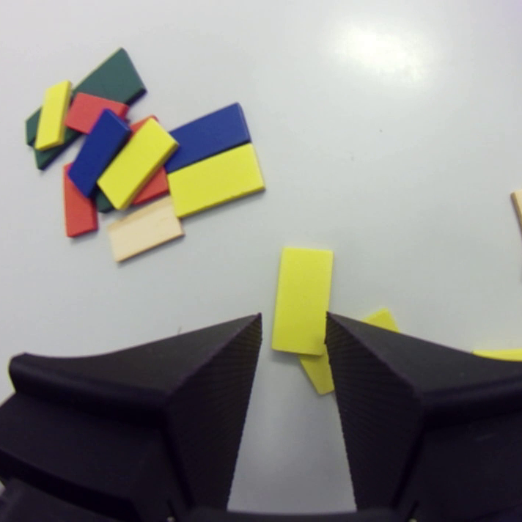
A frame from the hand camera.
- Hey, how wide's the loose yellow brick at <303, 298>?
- 2.1 cm.
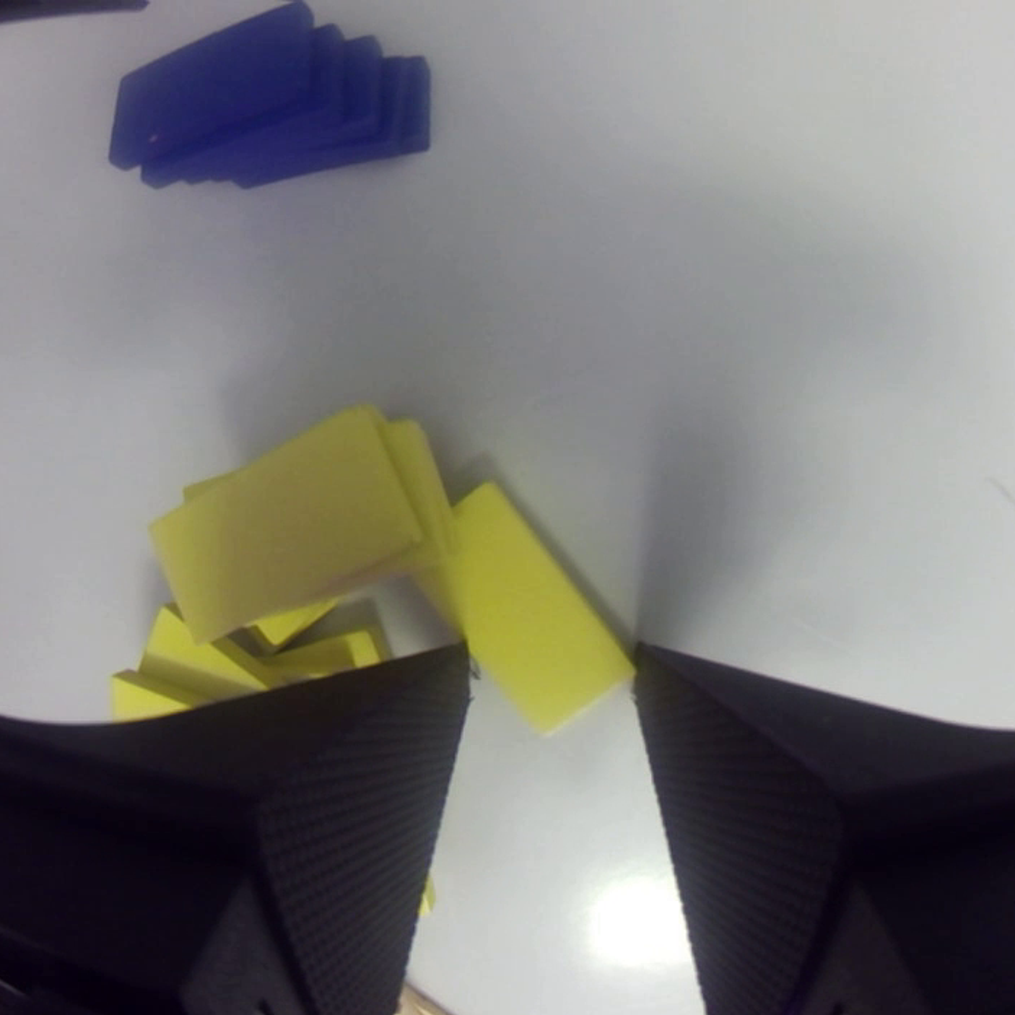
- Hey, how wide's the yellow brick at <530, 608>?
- 2.2 cm.
